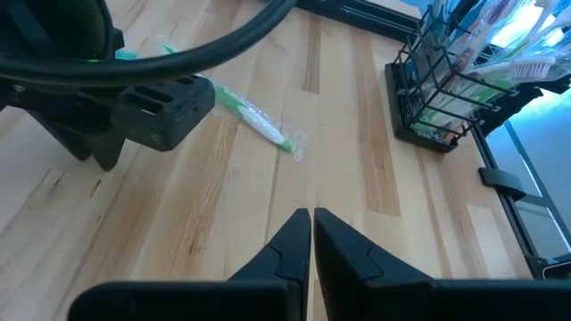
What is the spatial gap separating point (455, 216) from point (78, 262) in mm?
340

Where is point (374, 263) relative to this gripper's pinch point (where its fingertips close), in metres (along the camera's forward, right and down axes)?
(-0.046, 0.009, 0.003)

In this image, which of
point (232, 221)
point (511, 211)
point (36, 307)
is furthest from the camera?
point (511, 211)

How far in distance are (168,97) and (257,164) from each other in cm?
13.7

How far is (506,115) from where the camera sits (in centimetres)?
60.3

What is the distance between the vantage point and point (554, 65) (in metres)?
0.215

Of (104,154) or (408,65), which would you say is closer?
(104,154)

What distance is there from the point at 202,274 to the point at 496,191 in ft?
1.144

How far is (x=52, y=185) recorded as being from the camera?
0.215 m

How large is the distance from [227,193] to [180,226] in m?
0.047

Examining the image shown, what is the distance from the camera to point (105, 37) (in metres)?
0.164

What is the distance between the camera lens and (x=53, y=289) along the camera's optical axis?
0.587 feet

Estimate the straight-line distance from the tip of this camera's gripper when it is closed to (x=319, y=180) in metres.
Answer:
0.178

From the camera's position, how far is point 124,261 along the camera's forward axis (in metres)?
0.199

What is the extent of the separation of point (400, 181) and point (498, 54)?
0.148 m

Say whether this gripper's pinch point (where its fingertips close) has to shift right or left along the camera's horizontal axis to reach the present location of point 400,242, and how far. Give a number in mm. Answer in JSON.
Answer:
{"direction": "right", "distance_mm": 95}

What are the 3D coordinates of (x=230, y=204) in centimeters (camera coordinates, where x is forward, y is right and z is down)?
(24.6, -4.8, 3.5)

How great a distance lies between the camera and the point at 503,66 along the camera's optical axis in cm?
25.5

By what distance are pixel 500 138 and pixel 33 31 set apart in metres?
2.430

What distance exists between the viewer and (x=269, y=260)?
65 millimetres

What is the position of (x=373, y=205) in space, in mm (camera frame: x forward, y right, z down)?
(286, 85, 42)

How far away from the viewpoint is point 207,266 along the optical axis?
0.695ft

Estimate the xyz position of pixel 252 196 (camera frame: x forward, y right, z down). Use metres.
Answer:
(0.255, -0.030, 0.029)

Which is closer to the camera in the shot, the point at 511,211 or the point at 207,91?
the point at 207,91

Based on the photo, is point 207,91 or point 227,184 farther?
point 227,184

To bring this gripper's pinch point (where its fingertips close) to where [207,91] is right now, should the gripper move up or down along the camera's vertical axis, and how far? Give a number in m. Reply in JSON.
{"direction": "up", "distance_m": 0.061}

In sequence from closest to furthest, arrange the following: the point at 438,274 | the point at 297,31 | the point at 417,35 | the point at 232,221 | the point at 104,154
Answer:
the point at 104,154
the point at 232,221
the point at 438,274
the point at 417,35
the point at 297,31
